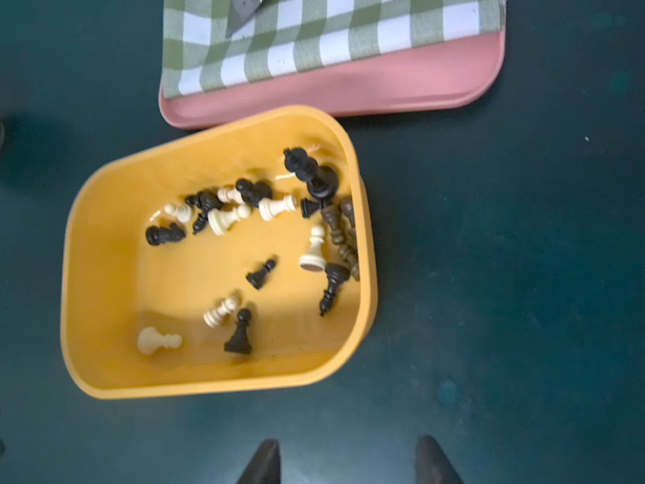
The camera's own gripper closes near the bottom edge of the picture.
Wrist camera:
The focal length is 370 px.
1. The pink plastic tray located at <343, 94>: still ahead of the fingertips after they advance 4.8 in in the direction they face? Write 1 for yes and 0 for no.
1
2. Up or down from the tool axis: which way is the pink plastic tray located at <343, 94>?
In the gripper's own frame, pointing straight at the pink plastic tray located at <343, 94> requires the gripper to move up.
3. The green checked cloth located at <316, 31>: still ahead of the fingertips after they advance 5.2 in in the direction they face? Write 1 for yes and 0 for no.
1
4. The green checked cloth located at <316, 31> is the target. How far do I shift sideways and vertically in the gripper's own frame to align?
Aligning the claw with the green checked cloth located at <316, 31> in the end effector's frame takes 19 mm left and 104 mm up.
